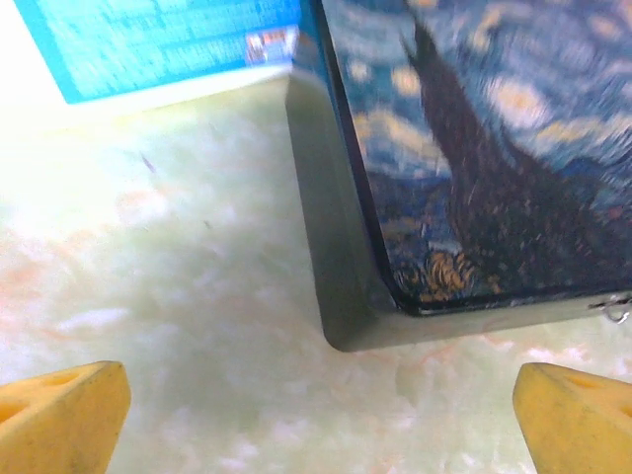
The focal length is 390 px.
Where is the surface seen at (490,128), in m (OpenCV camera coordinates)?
(0.074, -0.045, 0.163)

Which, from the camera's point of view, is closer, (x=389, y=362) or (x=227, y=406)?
(x=227, y=406)

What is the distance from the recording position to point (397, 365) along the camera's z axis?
0.199 meters

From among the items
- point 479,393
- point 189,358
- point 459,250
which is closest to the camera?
point 459,250

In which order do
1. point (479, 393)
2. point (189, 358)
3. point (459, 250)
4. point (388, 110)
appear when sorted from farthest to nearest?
point (479, 393) > point (189, 358) > point (388, 110) > point (459, 250)

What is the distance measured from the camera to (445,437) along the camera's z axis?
189 mm

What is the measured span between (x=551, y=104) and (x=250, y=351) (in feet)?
0.600

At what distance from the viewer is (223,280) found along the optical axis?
19.9 centimetres

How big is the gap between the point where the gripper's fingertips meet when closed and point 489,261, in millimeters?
74

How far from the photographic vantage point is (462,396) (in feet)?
0.653

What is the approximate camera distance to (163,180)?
0.216m

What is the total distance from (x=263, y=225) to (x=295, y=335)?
6.3 cm

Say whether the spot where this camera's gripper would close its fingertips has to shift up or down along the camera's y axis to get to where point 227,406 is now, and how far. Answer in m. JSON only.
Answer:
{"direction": "down", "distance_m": 0.047}

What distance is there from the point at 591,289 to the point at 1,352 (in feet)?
0.781

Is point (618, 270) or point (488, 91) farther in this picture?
point (488, 91)

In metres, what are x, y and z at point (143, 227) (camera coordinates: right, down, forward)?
(-0.090, -0.005, 0.203)

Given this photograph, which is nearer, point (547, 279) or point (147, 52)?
point (547, 279)

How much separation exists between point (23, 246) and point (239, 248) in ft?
0.339

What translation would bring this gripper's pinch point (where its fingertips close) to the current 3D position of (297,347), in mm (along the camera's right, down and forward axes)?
(-10, 25, 97)

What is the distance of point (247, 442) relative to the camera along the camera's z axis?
0.171 metres

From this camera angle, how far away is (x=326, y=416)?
0.597 feet

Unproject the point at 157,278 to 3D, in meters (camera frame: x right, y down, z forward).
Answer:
(-0.079, 0.021, 0.193)

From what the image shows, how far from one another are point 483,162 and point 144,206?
0.551ft

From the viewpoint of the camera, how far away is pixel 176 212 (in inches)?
8.26

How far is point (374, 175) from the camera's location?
140 mm

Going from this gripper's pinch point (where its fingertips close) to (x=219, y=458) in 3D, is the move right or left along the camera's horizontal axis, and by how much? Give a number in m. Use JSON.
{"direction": "left", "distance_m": 0.043}

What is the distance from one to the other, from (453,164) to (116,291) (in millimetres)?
164
